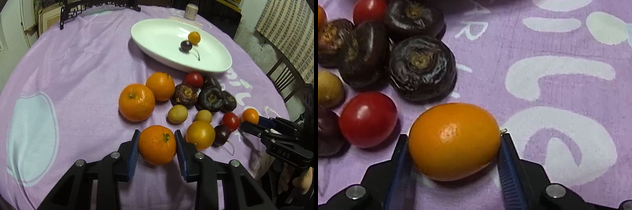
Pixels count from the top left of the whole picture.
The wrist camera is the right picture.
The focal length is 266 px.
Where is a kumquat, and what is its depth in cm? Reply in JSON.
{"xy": [455, 146], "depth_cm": 10.3}
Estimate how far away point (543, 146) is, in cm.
12.5
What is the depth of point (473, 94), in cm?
15.2
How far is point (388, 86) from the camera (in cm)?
16.3
